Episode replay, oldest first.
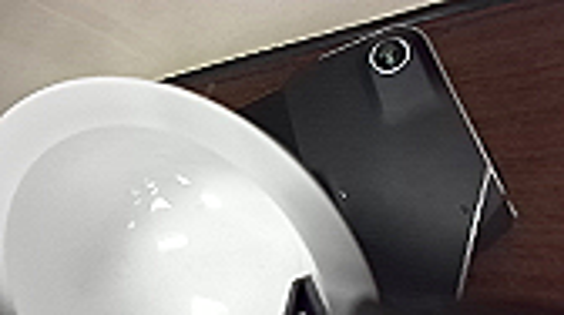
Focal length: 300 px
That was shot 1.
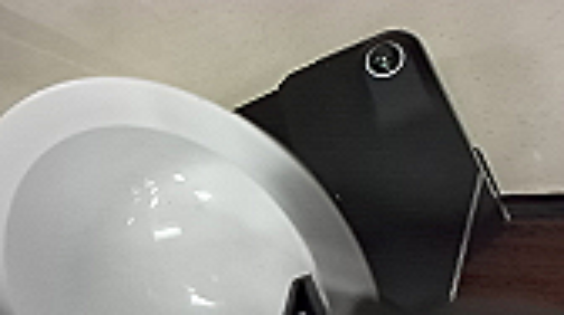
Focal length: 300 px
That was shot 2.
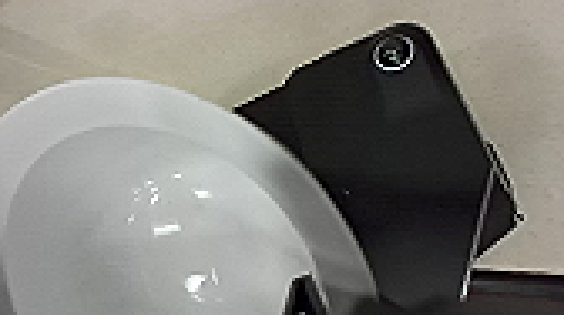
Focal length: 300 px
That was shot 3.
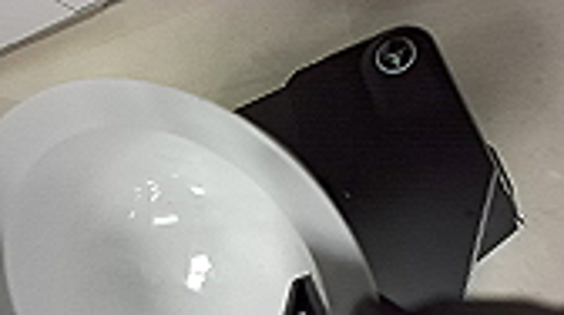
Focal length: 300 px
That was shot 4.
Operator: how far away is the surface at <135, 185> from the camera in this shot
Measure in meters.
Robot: Approximately 0.166 meters
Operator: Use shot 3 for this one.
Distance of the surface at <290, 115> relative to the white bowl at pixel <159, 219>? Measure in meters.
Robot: Approximately 0.388 meters
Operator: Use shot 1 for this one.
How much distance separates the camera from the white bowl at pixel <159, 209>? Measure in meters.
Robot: Approximately 0.157 meters
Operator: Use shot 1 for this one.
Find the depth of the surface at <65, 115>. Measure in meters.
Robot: Approximately 0.124 meters
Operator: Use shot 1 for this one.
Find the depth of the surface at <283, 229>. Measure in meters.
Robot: Approximately 0.143 meters
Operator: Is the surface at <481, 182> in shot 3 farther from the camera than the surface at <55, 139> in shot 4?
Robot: Yep
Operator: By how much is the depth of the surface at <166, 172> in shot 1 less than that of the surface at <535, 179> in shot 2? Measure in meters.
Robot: 0.440 meters
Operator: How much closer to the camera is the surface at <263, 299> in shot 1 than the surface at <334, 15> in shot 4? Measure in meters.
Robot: 0.545 meters
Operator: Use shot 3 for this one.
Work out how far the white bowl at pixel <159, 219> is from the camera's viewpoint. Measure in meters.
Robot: Approximately 0.171 meters
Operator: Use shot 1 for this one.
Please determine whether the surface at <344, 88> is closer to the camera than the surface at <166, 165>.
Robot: Nope
